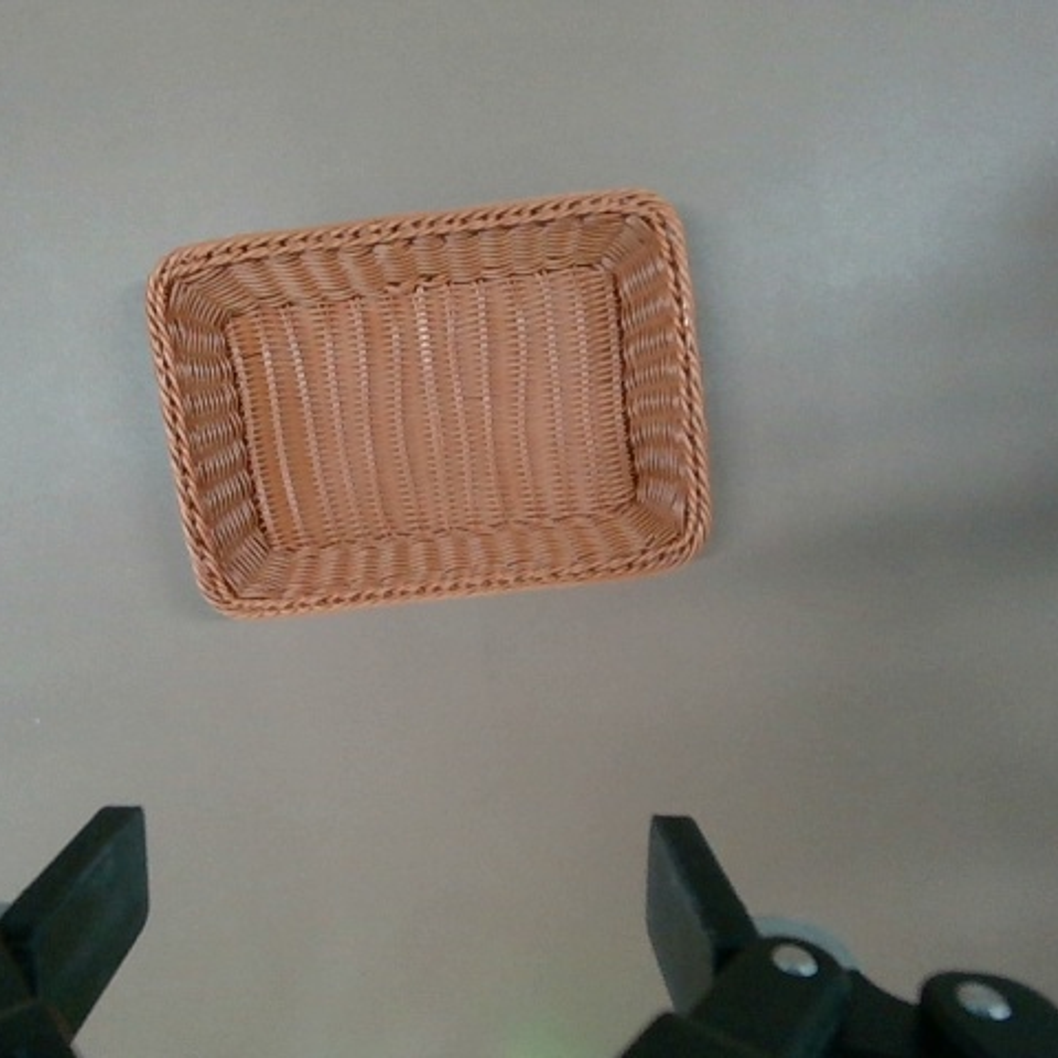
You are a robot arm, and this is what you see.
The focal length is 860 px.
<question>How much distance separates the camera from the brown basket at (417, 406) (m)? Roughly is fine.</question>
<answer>0.61 m</answer>
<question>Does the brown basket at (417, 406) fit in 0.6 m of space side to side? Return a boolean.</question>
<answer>true</answer>
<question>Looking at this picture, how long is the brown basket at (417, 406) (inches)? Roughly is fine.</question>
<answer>14 in</answer>
